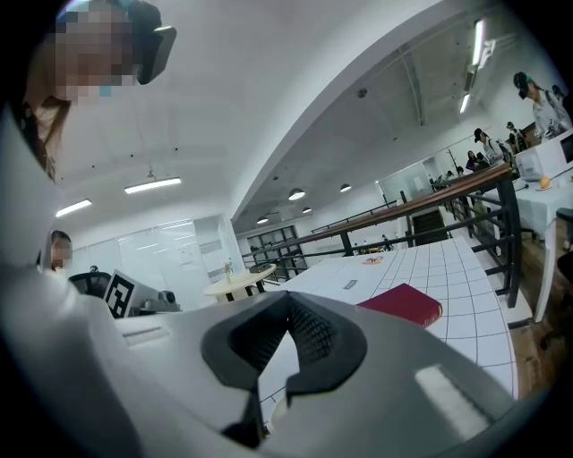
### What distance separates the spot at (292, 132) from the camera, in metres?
1.34 m.

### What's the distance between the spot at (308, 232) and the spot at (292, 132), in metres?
5.84 m.

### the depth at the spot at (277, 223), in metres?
5.77 m.

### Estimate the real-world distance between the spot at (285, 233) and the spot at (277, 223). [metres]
0.64 m.

